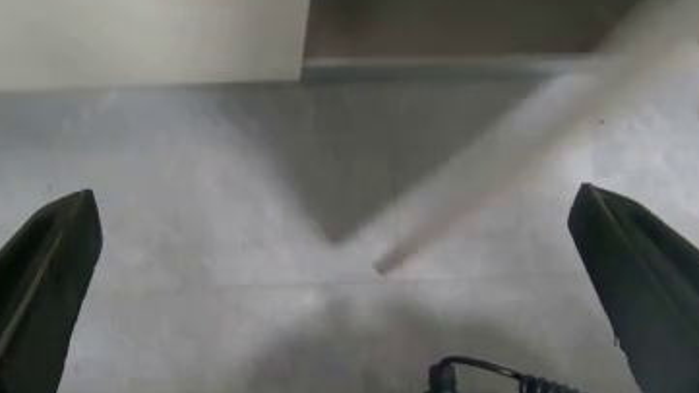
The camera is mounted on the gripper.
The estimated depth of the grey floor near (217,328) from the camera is 75.0 cm.
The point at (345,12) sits 74.0 cm from the camera.
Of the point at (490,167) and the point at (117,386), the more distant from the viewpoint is the point at (490,167).
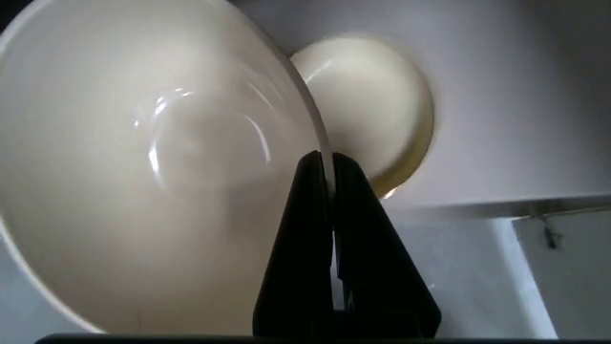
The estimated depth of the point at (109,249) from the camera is 17.5 cm.
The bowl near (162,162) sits 19.1 cm from the camera.
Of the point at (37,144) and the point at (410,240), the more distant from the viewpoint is the point at (410,240).
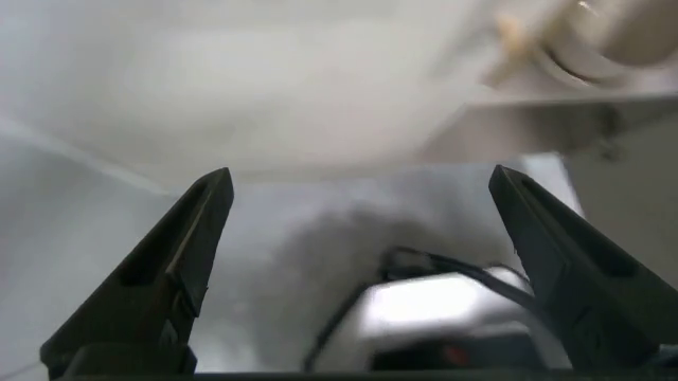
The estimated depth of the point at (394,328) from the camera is 52.9 cm.
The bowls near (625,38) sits 38.7 cm from the camera.
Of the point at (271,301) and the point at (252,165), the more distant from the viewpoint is the point at (271,301).
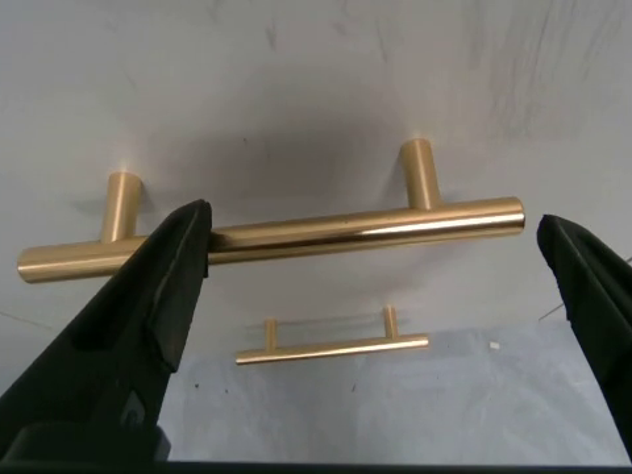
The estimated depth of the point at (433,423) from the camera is 46.5 cm.
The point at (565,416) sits 44.9 cm from the camera.
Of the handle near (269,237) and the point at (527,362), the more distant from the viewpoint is the point at (527,362).
